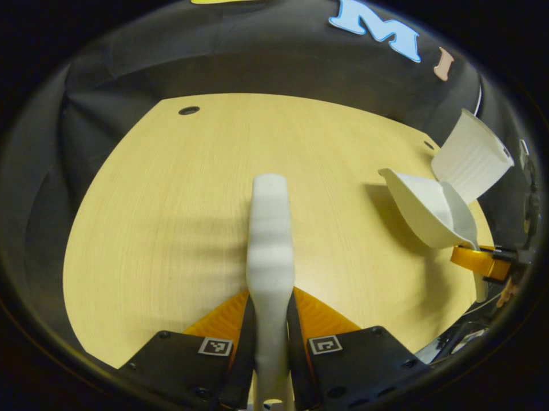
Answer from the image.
The camera's distance to the surface at <115, 198> is greater than its distance to the surface at <136, 314> by 8.7 centimeters.
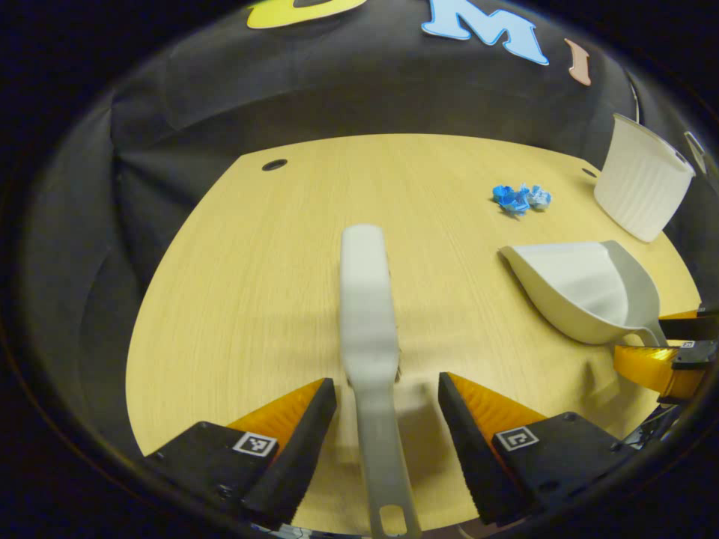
The camera's distance to the surface at <496, 349> is greater than its distance to the surface at <440, 413> by 2.9 centimeters.
